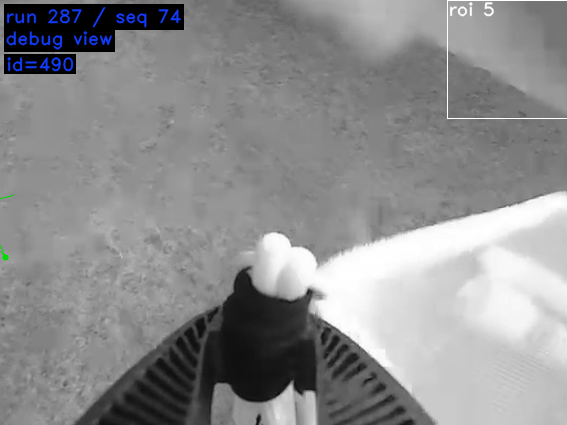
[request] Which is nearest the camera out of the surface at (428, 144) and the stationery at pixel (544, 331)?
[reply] It looks like the stationery at pixel (544, 331) is nearer.
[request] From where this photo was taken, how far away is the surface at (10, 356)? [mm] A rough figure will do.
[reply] 230 mm or so.
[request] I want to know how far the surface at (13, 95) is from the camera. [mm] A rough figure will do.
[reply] Roughly 398 mm from the viewpoint.
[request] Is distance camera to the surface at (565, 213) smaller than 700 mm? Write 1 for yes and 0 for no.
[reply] 1
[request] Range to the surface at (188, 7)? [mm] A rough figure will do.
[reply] 572 mm, roughly.
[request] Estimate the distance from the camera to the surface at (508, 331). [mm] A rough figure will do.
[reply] Looks like 273 mm.
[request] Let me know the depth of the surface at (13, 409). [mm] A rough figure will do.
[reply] 212 mm.
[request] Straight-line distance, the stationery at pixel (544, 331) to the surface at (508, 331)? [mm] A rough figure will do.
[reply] Best guess: 21 mm.
